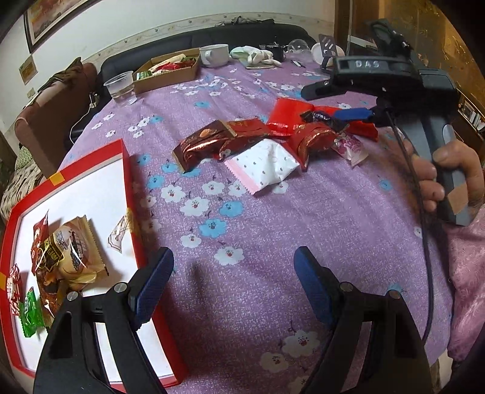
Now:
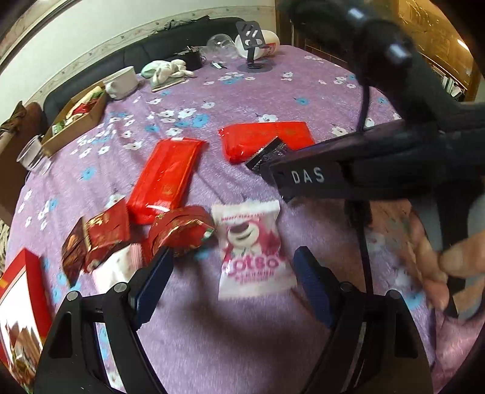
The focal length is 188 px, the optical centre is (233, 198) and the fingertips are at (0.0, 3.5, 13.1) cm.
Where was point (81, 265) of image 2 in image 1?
[210, 153]
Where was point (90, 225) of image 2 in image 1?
[231, 123]
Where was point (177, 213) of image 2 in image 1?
[317, 125]
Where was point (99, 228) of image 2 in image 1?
[241, 127]
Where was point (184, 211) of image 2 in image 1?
[321, 125]
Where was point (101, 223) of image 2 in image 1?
[241, 125]
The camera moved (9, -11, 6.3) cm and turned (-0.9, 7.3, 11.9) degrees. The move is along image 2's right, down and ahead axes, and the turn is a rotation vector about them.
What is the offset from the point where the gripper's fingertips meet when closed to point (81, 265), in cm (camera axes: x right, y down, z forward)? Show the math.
In image 1: (210, 153)
Lens distortion: too large to triangulate
Estimated depth ~ 12.9 cm
Right of the camera ~ -14.8 cm
Down from the camera ~ 6.5 cm
Offset = (right, down, depth) - fingertips = (-14.8, 6.5, 12.9) - (0.0, 3.5, 13.1) = (-14.8, 3.0, -0.2) cm
Between the fingers? no
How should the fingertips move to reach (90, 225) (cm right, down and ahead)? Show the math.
In image 1: (231, 123)
Lens distortion: too large to triangulate
Estimated depth ~ 13.9 cm
Right of the camera ~ -13.6 cm
Down from the camera ~ 2.5 cm
Offset = (right, down, depth) - fingertips = (-13.6, 2.5, 13.9) - (0.0, 3.5, 13.1) = (-13.6, -1.0, 0.8) cm
Between the fingers? no
